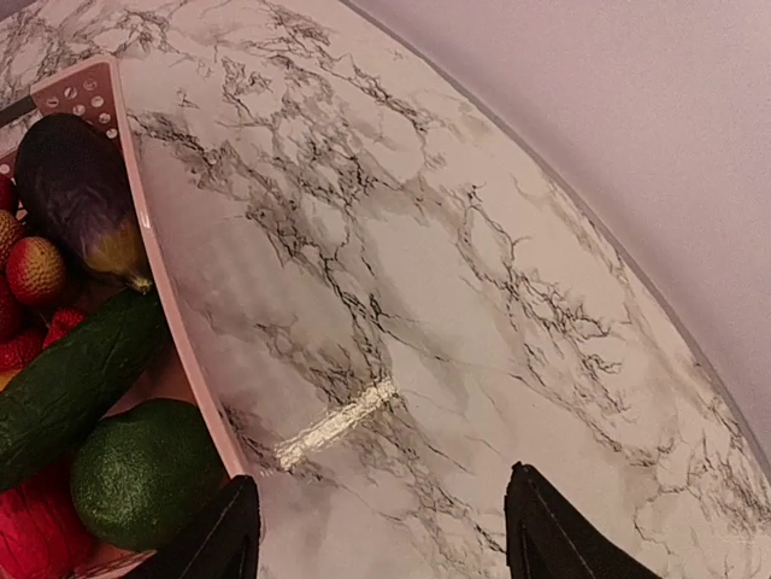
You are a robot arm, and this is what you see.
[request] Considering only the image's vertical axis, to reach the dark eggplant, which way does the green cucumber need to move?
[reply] up
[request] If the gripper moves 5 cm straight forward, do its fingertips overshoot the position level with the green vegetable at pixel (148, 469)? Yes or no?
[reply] yes
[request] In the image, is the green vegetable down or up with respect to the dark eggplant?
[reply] down
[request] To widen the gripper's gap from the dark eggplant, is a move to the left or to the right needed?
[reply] right
